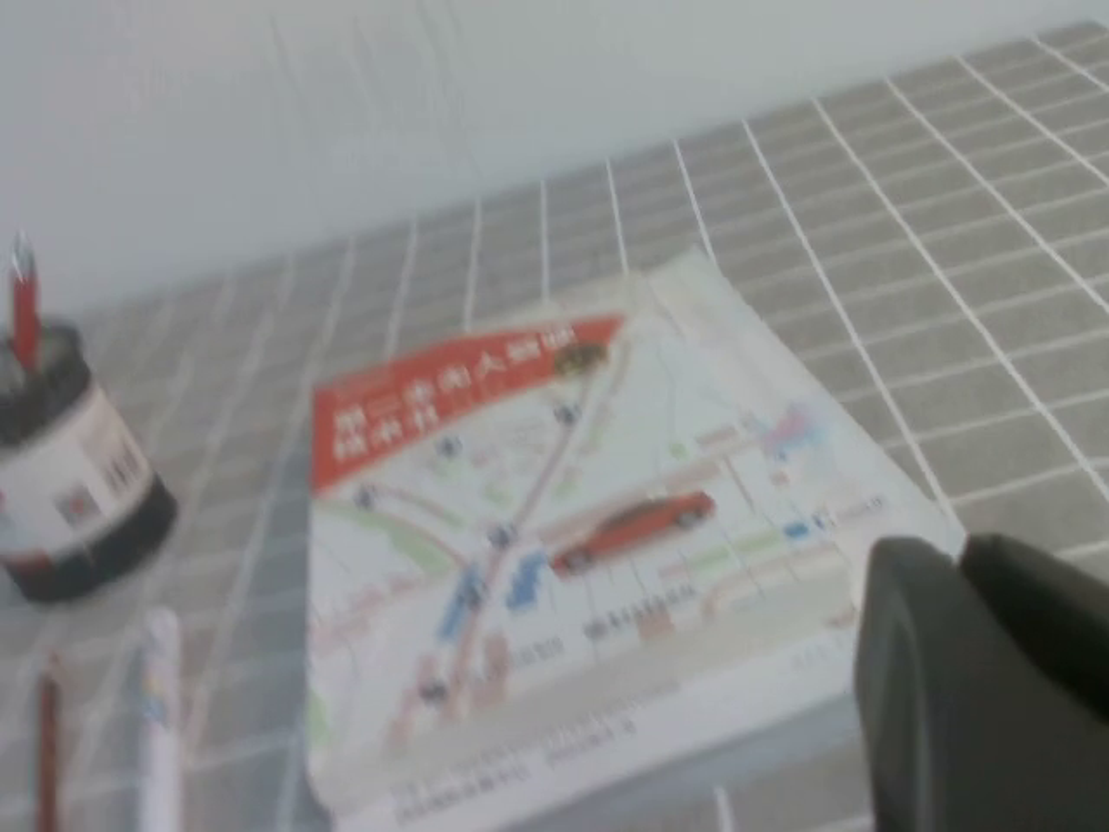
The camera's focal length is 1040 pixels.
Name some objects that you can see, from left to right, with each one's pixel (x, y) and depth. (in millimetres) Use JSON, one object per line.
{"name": "brown pencil", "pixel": [49, 706], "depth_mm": 428}
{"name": "black and white cup", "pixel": [82, 505], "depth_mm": 478}
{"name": "white marker", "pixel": [167, 669], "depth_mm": 413}
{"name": "white book", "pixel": [596, 536], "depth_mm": 357}

